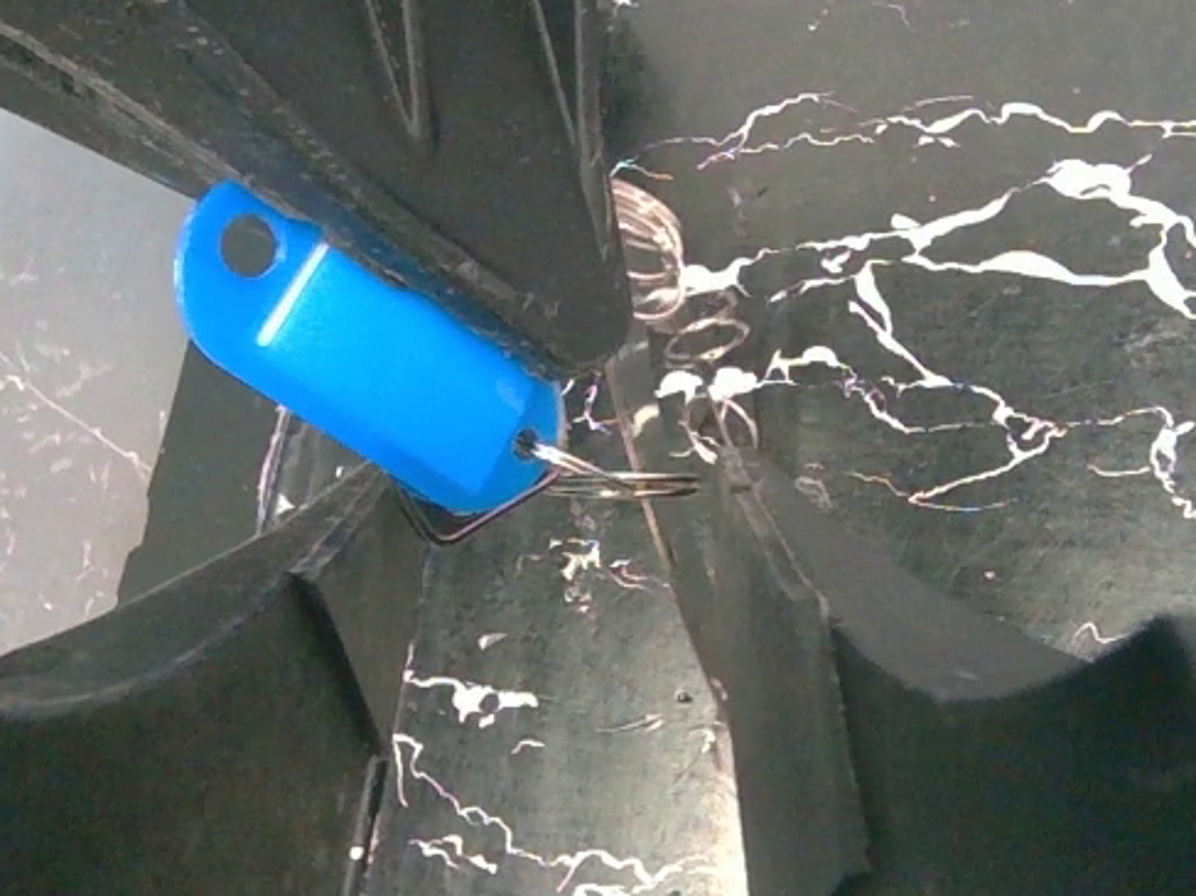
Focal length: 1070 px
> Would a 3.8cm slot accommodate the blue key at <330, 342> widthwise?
yes
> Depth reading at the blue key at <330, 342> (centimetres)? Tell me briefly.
Looks like 10.5cm.
